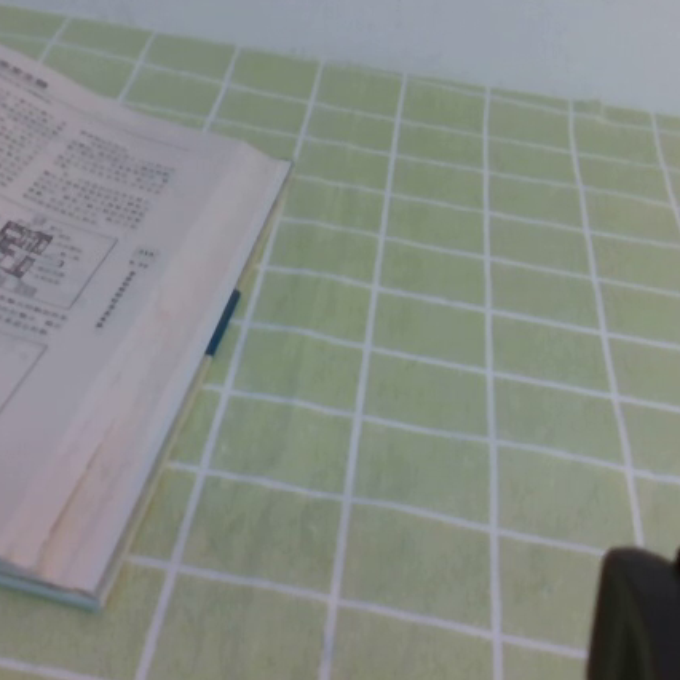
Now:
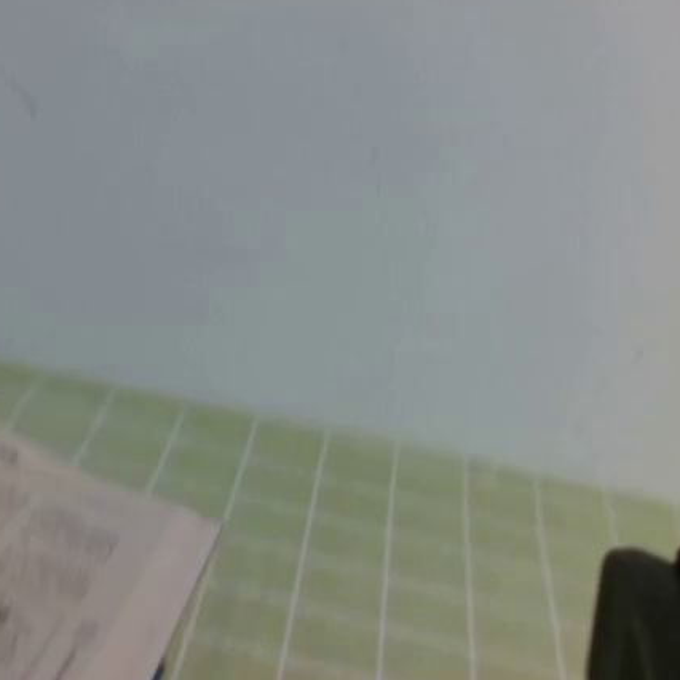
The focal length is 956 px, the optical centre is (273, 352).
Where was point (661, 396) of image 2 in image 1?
out of view
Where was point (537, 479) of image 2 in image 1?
[654, 127]
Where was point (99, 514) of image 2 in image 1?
[148, 146]
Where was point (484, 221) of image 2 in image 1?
out of view
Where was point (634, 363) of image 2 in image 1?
out of view
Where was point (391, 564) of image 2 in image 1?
[492, 203]
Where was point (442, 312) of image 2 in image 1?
out of view
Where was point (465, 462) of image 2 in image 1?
[569, 109]
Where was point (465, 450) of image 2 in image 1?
[568, 98]
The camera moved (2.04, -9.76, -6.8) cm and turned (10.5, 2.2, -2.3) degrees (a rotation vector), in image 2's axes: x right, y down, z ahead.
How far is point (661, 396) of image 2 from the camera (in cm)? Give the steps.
Match in image 1: out of view, so can't triangulate
Estimated depth ≈ 58.1 cm
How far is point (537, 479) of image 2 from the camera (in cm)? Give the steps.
Match in image 1: (654, 127)
Lens distortion: small
Corrected for the turn = (654, 127) rotated by (-10.5, -2.2, 2.3) degrees = (608, 322)
Disparity in y = 322 − 479 = -157 px
Pixels from centre = 322 − 352 = -30 px
Depth = (focal length × move down − pixels from centre × move ahead) / disparity = (956 × (-9.76) − (-30) × (-6.8)) / (-157) = (-9330.56 − 204) / (-157) = -9534.56 / (-157) = 60.7 cm
